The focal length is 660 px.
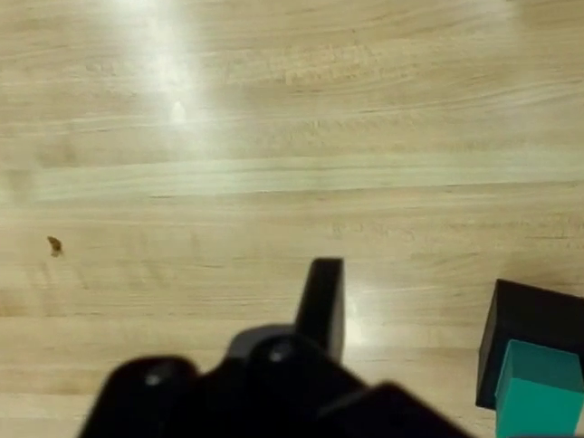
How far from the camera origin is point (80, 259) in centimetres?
59.6

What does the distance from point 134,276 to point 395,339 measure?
224mm

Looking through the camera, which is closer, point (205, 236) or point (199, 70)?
point (199, 70)

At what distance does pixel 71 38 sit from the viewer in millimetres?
527

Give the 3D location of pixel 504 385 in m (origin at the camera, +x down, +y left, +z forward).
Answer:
(0.102, -0.130, 0.392)

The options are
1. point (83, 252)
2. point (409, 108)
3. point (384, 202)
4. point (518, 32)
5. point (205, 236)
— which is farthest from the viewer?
point (83, 252)

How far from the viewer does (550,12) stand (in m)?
0.406

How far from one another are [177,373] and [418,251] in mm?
398

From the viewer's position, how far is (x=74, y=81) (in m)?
0.539

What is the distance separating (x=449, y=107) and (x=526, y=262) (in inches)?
5.04

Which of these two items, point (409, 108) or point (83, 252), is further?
point (83, 252)

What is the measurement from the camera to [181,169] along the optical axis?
53.5cm

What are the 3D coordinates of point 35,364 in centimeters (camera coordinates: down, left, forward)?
(13.2, 22.8, 65.5)

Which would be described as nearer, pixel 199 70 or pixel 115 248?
pixel 199 70

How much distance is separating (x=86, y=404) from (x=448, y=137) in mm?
420

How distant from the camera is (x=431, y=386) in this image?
52.8 centimetres

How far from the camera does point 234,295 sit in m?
0.559

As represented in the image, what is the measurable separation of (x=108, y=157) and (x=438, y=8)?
0.282m

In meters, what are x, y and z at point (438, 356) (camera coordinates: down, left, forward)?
(0.109, -0.116, 0.516)

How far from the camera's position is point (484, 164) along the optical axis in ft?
1.488

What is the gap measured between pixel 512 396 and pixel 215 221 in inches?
10.59

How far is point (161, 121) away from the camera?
526mm

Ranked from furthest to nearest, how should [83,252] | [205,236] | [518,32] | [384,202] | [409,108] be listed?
1. [83,252]
2. [205,236]
3. [384,202]
4. [409,108]
5. [518,32]
